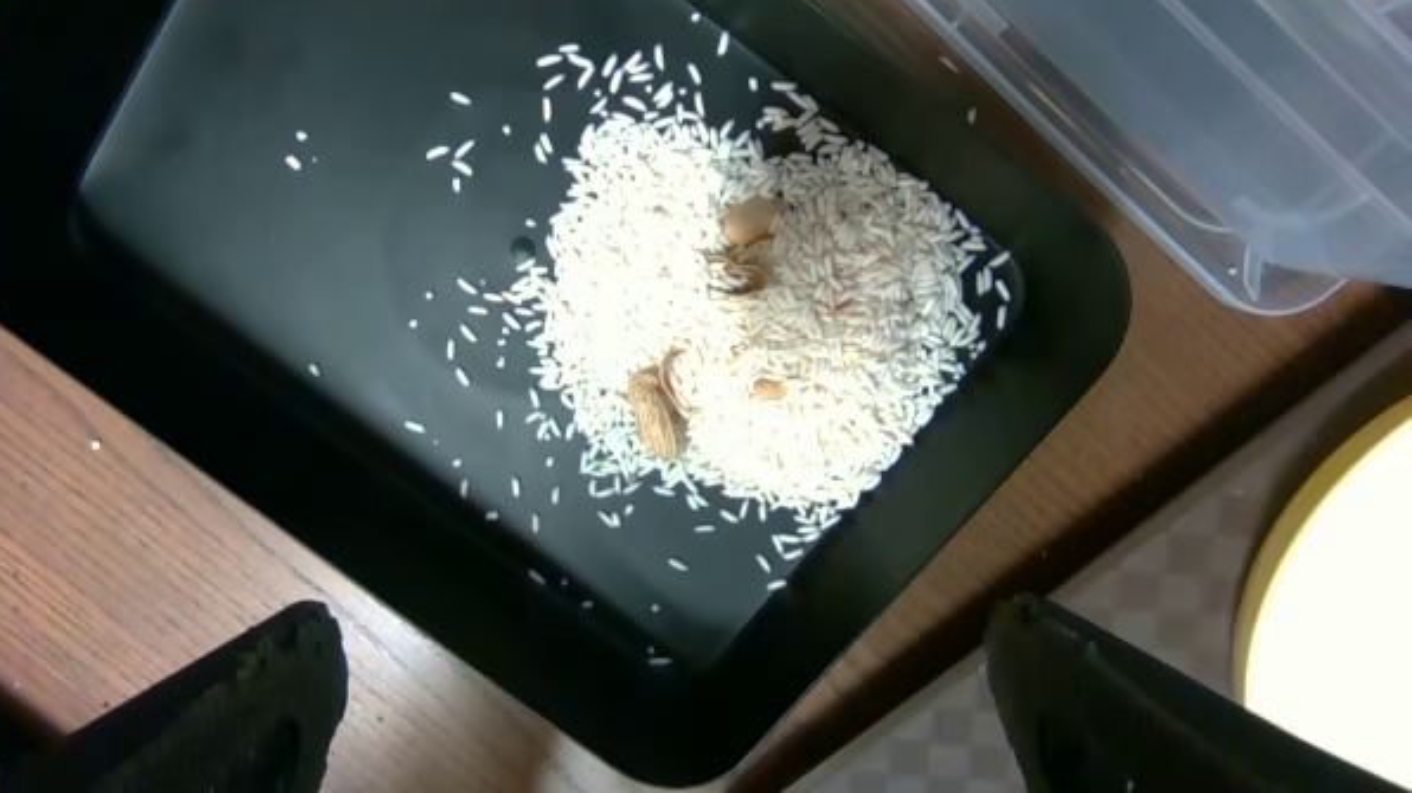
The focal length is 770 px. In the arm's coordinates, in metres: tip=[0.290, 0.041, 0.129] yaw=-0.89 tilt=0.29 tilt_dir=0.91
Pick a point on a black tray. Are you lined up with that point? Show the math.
Black tray: at (193, 268)
Going straight down, the gripper lands at: (686, 405)
Gap right in the image ≈ -0.155 m
Gap up in the image ≈ 0.037 m
Image right, in the arm's axes = (cos(yaw), sin(yaw)) = (cos(-0.89), sin(-0.89)) = (0.629, -0.777)
Image up, in the arm's axes = (-sin(yaw), cos(yaw)) = (0.777, 0.629)
Move = gap right * image right + gap up * image up = -0.155 * (0.629, -0.777) + 0.037 * (0.777, 0.629) = (-0.069, 0.144) m
New position = tip + move = (0.290, 0.041) + (-0.069, 0.144) = (0.221, 0.185) m
Distance to move = sqrt((-0.069)^2 + 0.144^2) = 0.160 m
Lined up (within 0.02 m)? 0.160 >= 0.02, so no
